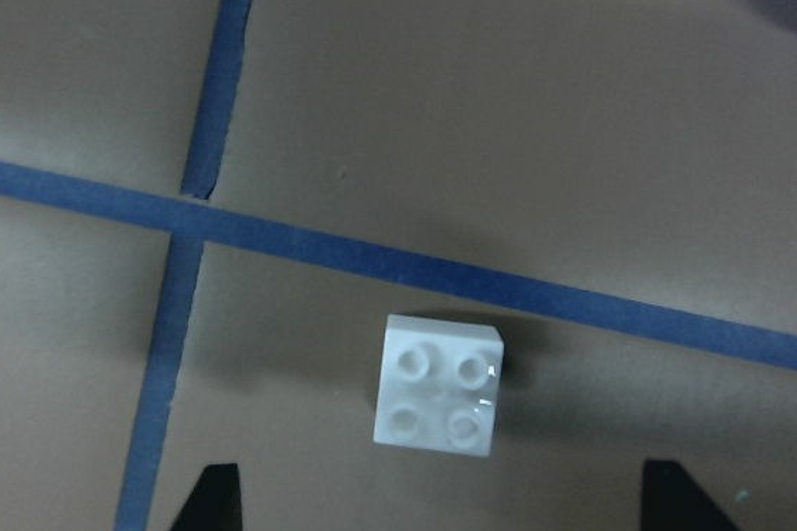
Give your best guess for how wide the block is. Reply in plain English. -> Close to 3 cm.
